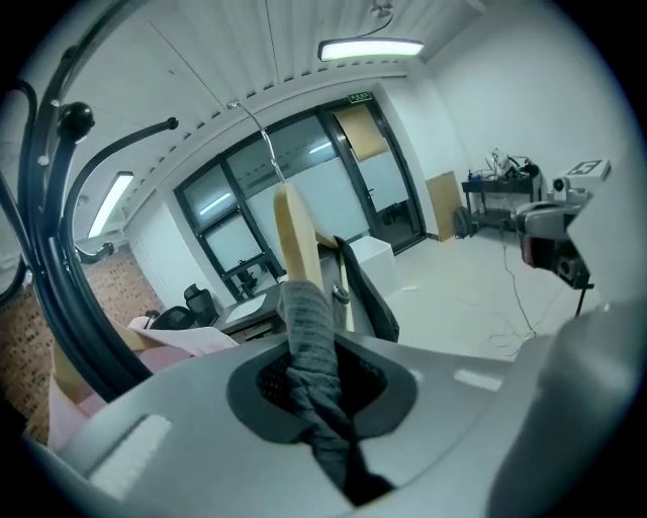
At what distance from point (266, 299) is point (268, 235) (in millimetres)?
1214

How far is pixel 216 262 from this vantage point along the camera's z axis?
2220 millimetres

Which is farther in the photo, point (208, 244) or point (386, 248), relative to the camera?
point (208, 244)

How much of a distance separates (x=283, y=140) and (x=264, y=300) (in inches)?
85.69

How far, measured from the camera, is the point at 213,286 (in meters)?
2.023

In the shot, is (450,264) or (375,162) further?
(375,162)

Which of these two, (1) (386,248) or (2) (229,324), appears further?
(1) (386,248)

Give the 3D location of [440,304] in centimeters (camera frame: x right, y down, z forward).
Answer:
(120.1, 46.3, 124.2)

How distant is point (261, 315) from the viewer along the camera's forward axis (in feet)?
3.564

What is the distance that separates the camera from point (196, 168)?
1.707m

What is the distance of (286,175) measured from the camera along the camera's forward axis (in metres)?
2.027

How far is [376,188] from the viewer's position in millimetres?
2155

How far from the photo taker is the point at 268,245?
2.263 m

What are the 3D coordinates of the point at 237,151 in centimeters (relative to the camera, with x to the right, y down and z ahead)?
(-120.6, -157.2, 183.8)

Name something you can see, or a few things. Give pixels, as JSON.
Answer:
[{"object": "grey fabric", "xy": [304, 315]}, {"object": "hanger", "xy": [295, 238]}]

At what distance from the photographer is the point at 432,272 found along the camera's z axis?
5.452 feet

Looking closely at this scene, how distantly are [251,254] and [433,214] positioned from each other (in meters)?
2.928

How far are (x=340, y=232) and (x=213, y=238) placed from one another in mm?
1991
